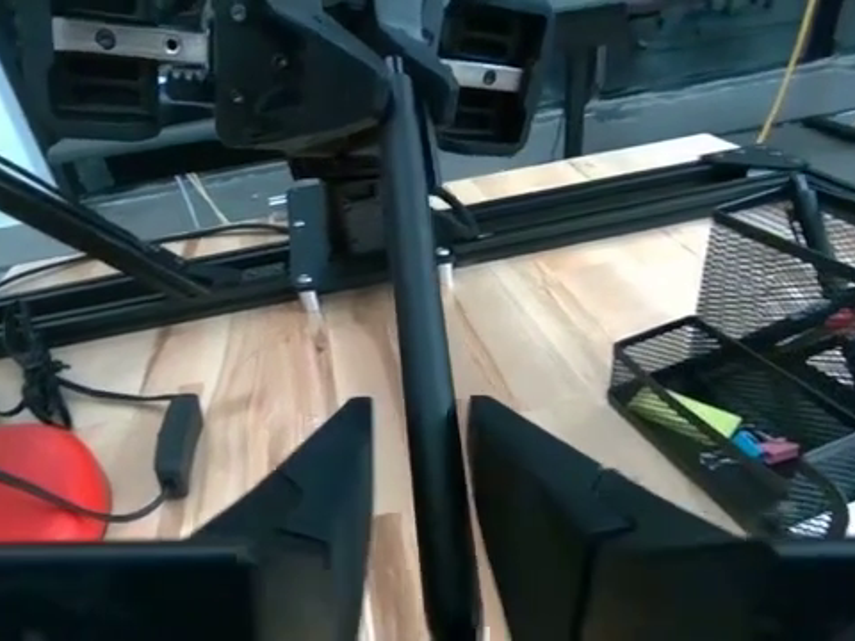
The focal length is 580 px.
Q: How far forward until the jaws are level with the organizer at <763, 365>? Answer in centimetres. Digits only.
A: 16.6
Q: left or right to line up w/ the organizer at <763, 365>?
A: right
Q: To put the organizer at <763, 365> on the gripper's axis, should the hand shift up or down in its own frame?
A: down
